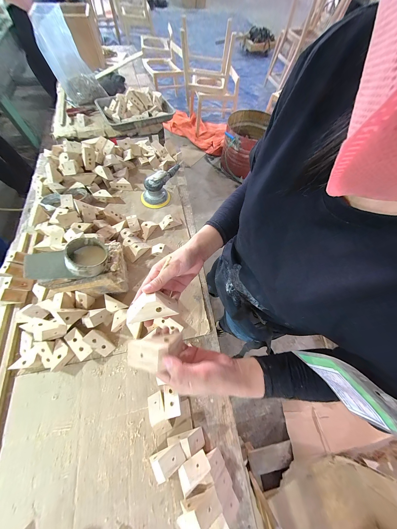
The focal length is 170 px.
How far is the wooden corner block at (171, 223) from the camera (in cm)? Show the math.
Endpoints: (160, 227), (181, 220)
Real size ≈ 8.5 cm
Size in pixels = sqrt((181 - 160)^2 + (227 - 220)^2) = 22 px
Distance from the camera = focal length * real size / size in pixels = 170 * 8.5 / 22 = 65.7 cm
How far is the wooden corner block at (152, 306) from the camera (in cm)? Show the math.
Endpoints: (127, 312), (177, 302)
Real size ≈ 8.4 cm
Size in pixels = sqrt((177 - 127)^2 + (312 - 302)^2) = 51 px
Distance from the camera = focal length * real size / size in pixels = 170 * 8.4 / 51 = 28.0 cm
